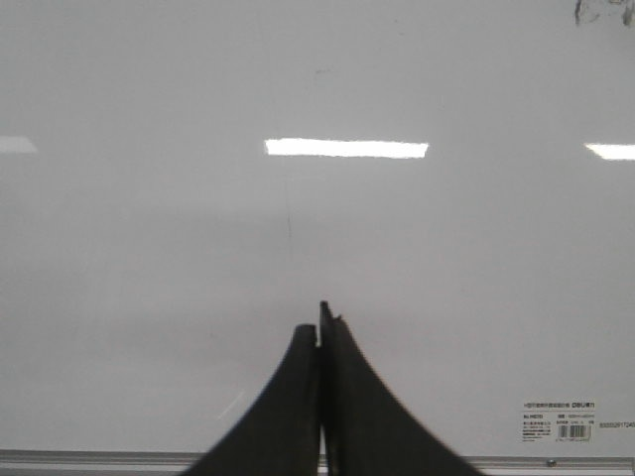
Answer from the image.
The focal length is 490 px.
Query: What is the remaining forward travel for the fingers to reach the small printed sticker at pixel (x=561, y=419)?
Result: 16.6cm.
Query: Looking at the image, is the small printed sticker at pixel (x=561, y=419) situated on the gripper's left or right?
Result: Right, that's it.
Query: Does aligning the hand with the board at pixel (x=149, y=248) involve moving right?
Result: No
Query: Does the TCP fall short of the board at pixel (x=149, y=248) after 10cm along its heading?
Result: Yes
